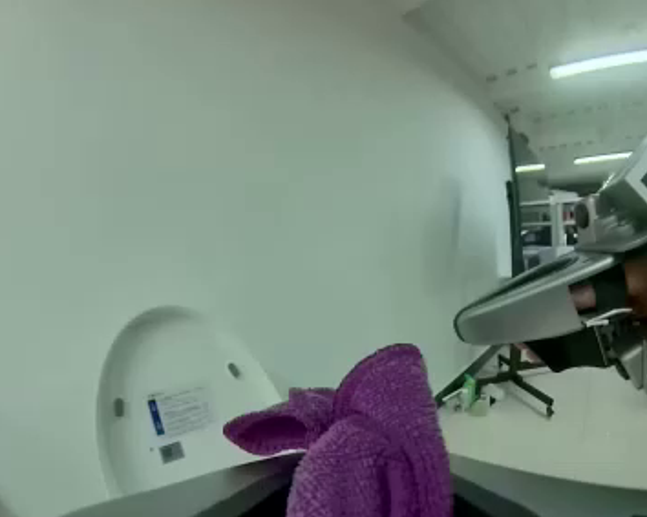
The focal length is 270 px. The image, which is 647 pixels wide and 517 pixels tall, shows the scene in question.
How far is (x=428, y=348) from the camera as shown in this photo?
4.939ft

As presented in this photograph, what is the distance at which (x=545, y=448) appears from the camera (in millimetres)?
942

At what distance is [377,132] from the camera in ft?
4.576

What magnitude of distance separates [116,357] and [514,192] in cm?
170.2

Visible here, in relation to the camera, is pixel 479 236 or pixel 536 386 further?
pixel 479 236

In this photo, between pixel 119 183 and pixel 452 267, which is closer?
pixel 119 183

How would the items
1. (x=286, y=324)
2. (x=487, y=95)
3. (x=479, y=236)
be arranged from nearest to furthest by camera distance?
(x=286, y=324) → (x=479, y=236) → (x=487, y=95)

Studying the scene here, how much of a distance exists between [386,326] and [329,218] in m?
0.583

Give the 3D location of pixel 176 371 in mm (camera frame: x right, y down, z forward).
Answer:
(-331, 235, 547)

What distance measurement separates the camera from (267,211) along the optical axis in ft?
3.169

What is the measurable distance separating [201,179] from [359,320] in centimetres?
81.1

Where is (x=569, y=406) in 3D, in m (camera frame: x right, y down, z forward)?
(1.598, 0.909, 1.201)

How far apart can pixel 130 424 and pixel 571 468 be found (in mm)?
1733

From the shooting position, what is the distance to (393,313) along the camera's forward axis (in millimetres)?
1332

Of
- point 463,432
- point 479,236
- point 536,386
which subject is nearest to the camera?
point 463,432

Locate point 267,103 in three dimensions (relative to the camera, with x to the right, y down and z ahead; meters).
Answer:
(-0.215, -0.584, 1.009)

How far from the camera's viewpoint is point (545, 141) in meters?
4.009

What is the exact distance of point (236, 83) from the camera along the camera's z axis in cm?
93.3

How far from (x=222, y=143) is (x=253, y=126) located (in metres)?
0.142

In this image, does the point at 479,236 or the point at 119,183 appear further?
the point at 479,236

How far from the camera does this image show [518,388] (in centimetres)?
156.9

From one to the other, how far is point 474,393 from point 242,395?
1579mm

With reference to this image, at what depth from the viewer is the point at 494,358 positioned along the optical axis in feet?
6.827
